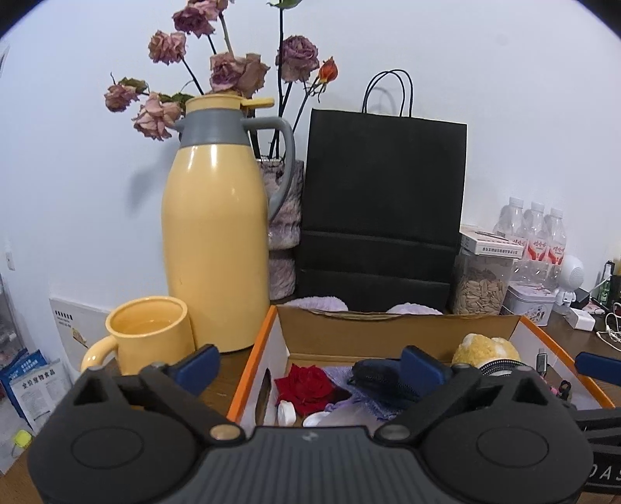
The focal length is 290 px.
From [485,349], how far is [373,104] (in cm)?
45.8

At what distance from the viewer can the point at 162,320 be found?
0.304m

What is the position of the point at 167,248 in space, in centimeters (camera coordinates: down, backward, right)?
(-3.7, -30.7, -16.7)

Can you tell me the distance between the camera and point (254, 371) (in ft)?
0.694

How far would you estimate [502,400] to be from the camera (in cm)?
6.5

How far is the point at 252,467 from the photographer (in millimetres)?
48

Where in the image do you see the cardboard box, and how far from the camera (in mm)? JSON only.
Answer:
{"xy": [395, 330], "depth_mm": 320}

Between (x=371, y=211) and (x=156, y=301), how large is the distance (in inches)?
12.90

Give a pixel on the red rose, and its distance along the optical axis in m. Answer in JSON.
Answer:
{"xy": [306, 390], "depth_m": 0.243}

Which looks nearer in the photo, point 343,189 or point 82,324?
point 343,189

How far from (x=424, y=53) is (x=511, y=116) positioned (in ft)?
0.719

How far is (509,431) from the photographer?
0.050 metres

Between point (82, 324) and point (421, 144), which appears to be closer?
point (421, 144)

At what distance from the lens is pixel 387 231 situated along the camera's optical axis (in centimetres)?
43.3

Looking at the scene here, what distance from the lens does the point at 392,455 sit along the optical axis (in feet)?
0.168

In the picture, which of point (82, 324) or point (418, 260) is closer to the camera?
point (418, 260)

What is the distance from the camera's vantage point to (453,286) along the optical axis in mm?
455

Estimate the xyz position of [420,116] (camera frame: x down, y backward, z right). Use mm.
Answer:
(-311, -454, 207)

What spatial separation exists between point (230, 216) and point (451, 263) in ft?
1.113
